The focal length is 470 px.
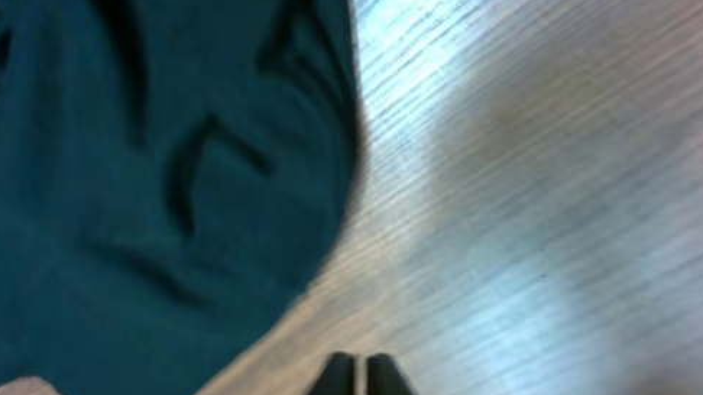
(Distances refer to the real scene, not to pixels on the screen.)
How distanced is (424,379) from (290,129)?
4.89 inches

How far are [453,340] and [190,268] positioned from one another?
12.3 centimetres

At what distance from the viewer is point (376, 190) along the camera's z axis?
0.602ft

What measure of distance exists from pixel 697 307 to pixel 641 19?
4.14 inches

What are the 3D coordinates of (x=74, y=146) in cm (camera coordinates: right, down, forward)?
(-12.2, -2.2, 20.7)

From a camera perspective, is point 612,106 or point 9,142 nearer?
point 612,106

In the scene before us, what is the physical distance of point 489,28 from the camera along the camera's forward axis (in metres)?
0.15

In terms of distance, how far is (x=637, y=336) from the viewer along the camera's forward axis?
0.581 ft

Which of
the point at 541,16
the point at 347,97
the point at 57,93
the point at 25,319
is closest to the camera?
the point at 541,16

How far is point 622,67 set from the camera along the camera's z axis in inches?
5.87

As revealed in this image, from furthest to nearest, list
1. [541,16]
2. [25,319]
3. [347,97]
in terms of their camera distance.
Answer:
[25,319] > [347,97] > [541,16]

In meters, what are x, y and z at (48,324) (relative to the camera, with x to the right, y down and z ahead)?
(-0.163, 0.068, 0.251)

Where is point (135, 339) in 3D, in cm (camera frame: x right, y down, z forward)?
(-11.1, 7.3, 24.0)

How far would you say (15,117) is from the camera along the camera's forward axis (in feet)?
0.68

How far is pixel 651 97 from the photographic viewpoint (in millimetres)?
150

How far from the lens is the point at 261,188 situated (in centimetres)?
19.5

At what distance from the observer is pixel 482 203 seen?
6.89 inches

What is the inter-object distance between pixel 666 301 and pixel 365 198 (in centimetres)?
11.9

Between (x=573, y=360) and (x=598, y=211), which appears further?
(x=573, y=360)

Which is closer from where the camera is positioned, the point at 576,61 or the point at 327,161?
the point at 576,61

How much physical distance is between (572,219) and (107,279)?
0.21 meters

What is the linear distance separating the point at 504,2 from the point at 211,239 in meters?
0.15

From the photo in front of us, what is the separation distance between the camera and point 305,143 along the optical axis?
7.21 inches
